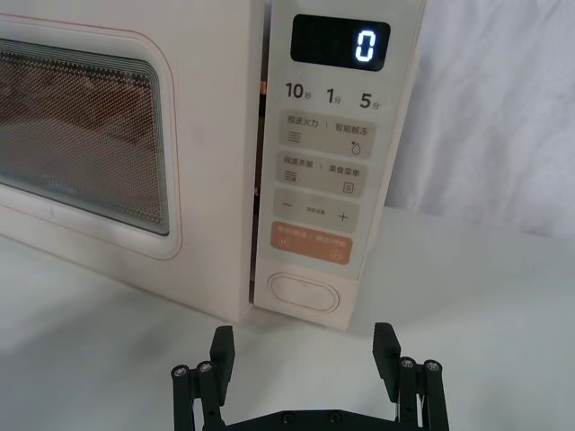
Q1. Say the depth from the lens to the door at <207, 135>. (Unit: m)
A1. Roughly 0.231 m from the viewpoint.

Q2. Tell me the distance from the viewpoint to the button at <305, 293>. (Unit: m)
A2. Around 0.273 m.

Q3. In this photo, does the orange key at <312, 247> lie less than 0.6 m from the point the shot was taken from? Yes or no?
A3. yes

